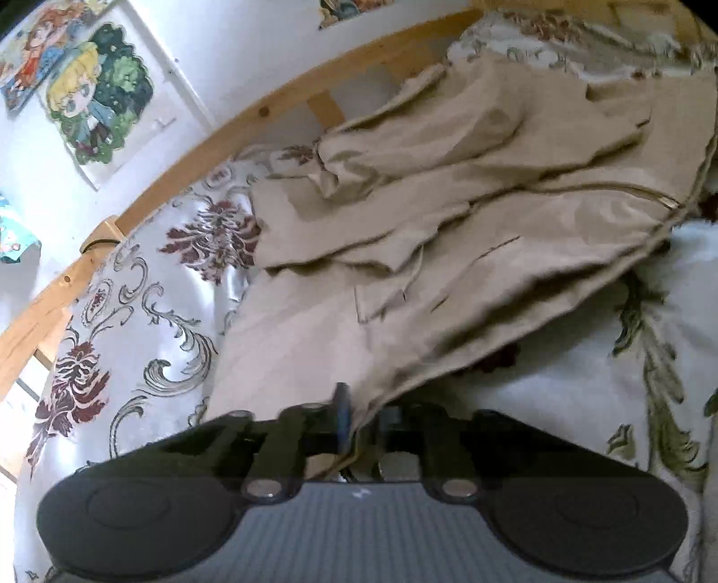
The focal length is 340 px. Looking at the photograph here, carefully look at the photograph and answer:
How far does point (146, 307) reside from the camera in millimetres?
303

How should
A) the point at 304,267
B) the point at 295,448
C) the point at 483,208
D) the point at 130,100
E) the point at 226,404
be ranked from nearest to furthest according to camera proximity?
the point at 295,448 → the point at 226,404 → the point at 483,208 → the point at 304,267 → the point at 130,100

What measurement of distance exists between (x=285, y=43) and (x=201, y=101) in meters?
0.213

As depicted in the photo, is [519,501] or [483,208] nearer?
[519,501]

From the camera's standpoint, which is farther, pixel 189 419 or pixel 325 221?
pixel 325 221

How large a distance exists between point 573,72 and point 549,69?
46mm

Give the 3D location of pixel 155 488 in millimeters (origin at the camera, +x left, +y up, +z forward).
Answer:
(43, -36, 52)

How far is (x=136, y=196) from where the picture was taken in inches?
22.24

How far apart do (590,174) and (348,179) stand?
24.8 centimetres

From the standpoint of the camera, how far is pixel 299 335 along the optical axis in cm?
21.1

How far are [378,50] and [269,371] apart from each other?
2.168 ft

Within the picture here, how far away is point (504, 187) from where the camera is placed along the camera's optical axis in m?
0.253

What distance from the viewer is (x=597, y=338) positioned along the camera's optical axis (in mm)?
123

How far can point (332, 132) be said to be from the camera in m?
0.399

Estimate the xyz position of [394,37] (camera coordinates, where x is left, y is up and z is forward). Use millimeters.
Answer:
(-68, 568, 513)

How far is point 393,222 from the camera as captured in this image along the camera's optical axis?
288mm

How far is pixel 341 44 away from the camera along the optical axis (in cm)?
54.5

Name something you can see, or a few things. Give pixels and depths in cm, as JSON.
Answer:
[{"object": "jacket", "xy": [449, 189], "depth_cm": 26.9}, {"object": "floral bedspread", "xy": [148, 314], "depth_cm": 29.2}]
